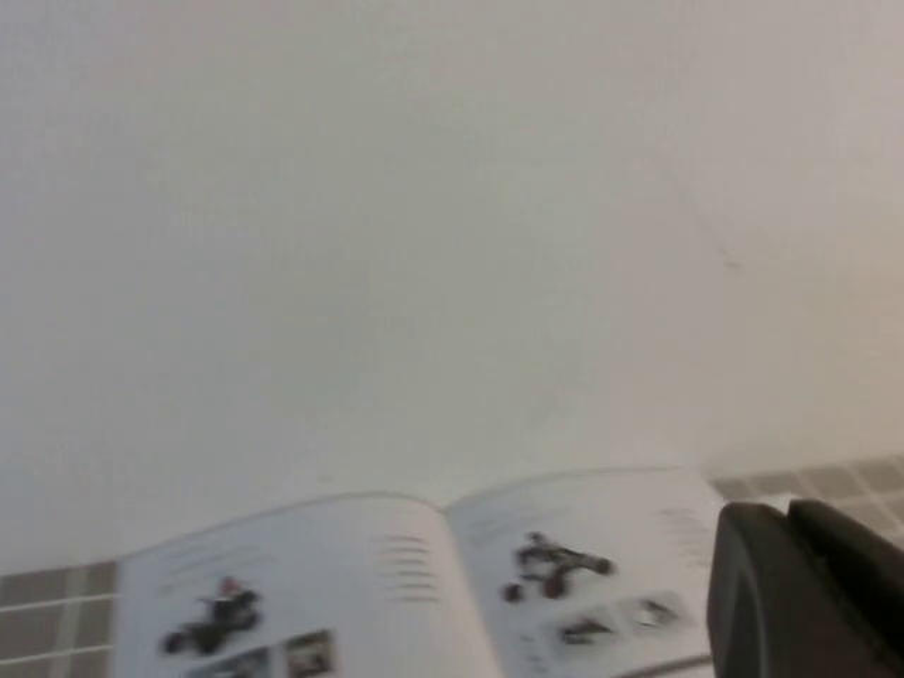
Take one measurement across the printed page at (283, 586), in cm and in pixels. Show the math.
True span ~ 21.5 cm
Opposite edges: (122, 586), (466, 586)
Span in pixels = 466 - 122 = 344 px
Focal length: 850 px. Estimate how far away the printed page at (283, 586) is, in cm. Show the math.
Distance = focal length * true span / span in pixels = 850 * 21.5 / 344 = 53.1 cm
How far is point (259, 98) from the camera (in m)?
0.407
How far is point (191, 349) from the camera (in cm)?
47.5
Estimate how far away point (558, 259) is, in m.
0.517
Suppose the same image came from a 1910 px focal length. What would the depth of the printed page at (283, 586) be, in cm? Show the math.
Distance = focal length * true span / span in pixels = 1910 * 21.5 / 344 = 119.4 cm
